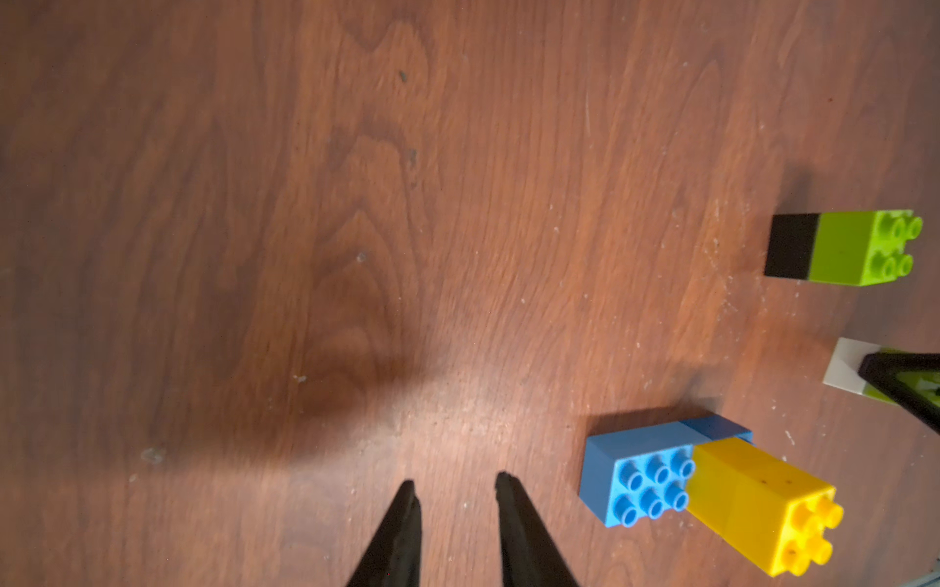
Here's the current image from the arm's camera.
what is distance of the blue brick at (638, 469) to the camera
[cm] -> approximately 16.7 centimetres
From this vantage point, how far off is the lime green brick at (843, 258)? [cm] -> approximately 17.9 centimetres
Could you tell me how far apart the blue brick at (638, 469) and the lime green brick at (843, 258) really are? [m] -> approximately 0.157 metres
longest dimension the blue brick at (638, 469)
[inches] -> approximately 2.5 inches
